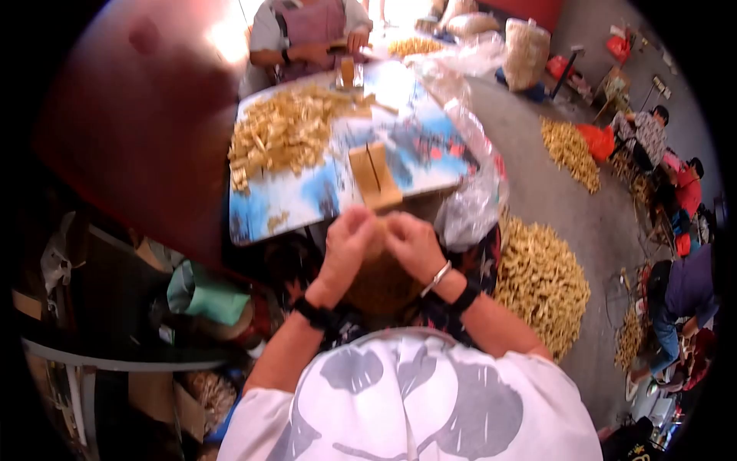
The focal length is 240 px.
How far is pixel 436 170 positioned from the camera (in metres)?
0.489

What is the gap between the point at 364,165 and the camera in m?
0.449

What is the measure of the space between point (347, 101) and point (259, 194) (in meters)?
0.347

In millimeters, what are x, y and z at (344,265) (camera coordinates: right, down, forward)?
(-32, 20, 330)

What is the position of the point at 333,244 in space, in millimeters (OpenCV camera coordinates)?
(-48, -9, 334)

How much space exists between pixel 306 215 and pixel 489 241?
1.289ft

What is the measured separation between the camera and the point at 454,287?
321 mm

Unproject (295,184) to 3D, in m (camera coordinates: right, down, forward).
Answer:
(-0.158, -0.146, 0.489)

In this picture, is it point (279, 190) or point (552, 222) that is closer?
point (279, 190)

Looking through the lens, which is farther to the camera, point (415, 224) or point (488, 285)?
point (488, 285)

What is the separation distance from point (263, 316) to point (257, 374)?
53.6 centimetres

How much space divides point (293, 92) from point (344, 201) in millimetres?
420

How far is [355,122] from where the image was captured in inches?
21.26

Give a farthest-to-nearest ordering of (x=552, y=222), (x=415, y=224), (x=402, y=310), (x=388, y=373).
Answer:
(x=552, y=222)
(x=402, y=310)
(x=415, y=224)
(x=388, y=373)

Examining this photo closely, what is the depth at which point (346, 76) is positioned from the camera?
0.556 meters

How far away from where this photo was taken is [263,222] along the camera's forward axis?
463mm

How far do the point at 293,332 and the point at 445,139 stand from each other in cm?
53.0

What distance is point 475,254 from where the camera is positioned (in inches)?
18.49

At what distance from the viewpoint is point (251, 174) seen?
0.502 m

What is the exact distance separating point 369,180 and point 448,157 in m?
0.205

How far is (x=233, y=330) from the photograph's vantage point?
728 mm

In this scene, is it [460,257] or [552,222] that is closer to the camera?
[460,257]

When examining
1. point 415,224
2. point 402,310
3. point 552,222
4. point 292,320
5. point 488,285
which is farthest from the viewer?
point 552,222
